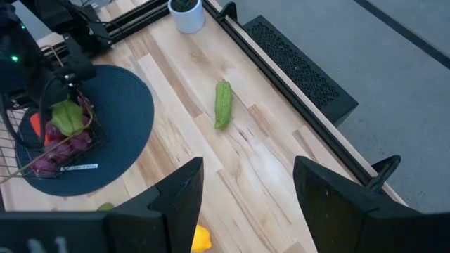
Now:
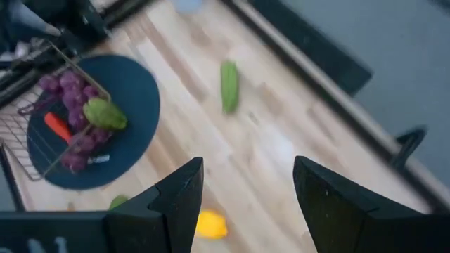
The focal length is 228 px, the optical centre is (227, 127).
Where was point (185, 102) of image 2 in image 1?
[180, 116]
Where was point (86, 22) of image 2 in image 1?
[92, 34]
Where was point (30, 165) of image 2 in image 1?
[15, 166]
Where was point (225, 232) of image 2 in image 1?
[209, 245]
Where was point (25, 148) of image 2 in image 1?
[14, 147]
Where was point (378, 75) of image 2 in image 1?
[361, 107]
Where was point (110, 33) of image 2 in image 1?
[113, 46]
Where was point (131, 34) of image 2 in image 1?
[134, 48]
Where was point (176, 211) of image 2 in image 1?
on the gripper
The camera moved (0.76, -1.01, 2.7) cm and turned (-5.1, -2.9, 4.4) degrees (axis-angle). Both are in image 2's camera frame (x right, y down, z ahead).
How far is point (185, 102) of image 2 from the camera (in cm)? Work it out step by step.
Match in image 1: (180, 116)
Lens distortion: small
With the camera's turn undone = (180, 116) rotated by (5.1, 2.9, -4.4) degrees = (190, 99)
Parallax in x = 190 − 185 = 5 px, too small to triangulate
Depth ≈ 56.9 cm
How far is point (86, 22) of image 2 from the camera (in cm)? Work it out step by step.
Match in image 1: (92, 34)
Lens distortion: small
With the camera's turn undone = (92, 34) rotated by (5.1, 2.9, -4.4) degrees = (95, 23)
Parallax in x = 95 − 86 = 9 px, too small to triangulate
Depth ≈ 62.5 cm
